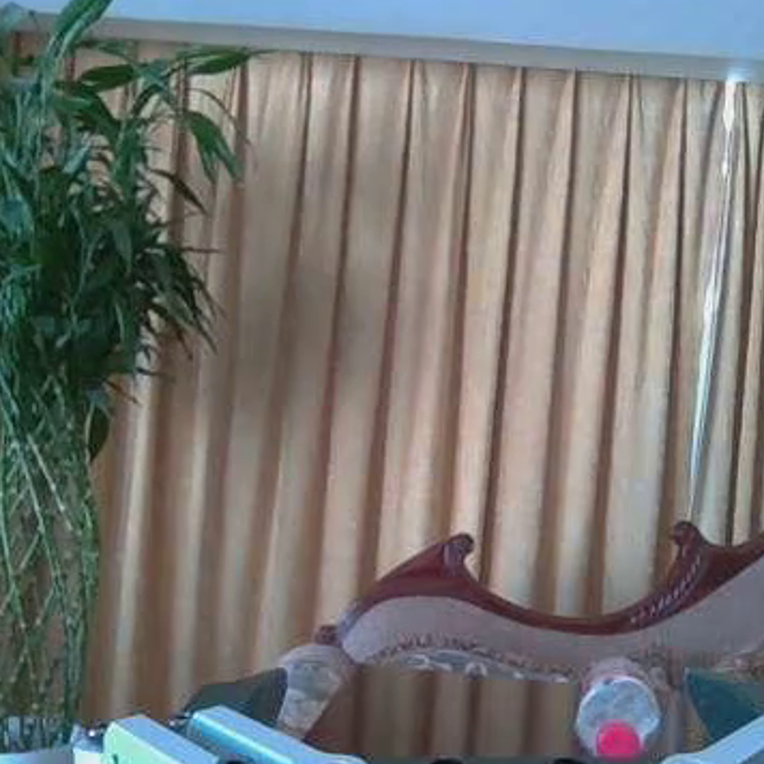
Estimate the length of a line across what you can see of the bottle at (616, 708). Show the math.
True span: about 6.5 cm
Opposite edges: (580, 708), (659, 708)
Span in pixels = 659 - 580 = 79 px
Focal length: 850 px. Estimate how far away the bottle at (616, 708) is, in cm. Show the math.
Depth = focal length * true span / span in pixels = 850 * 6.5 / 79 = 69.9 cm
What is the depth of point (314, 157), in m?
2.674
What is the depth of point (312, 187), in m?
2.675
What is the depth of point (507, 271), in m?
2.666
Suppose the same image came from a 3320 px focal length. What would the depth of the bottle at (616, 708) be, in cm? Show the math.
Depth = focal length * true span / span in pixels = 3320 * 6.5 / 79 = 273.2 cm
